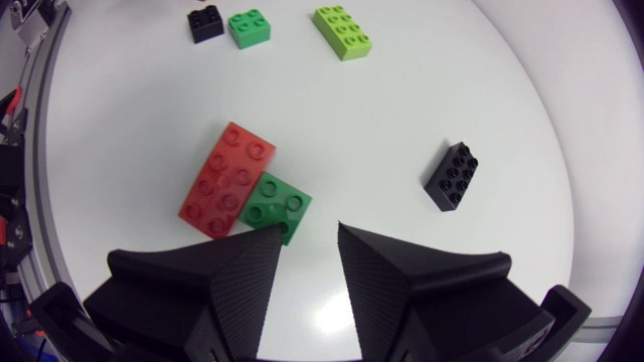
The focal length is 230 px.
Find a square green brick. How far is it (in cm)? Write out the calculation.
Location: (274, 205)
Edge pixels: (250, 195), (299, 221)
Size in pixels = √((299 - 250)² + (221 - 195)²) = 55 px
Real size ≈ 3.0 cm
Distance from the camera = focal length × real size / size in pixels = 230 × 3.0 / 55 = 12.5 cm
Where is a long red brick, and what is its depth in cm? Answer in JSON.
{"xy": [226, 180], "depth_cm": 11.8}
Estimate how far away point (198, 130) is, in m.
0.161
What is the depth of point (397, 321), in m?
0.042
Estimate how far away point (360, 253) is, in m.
0.074
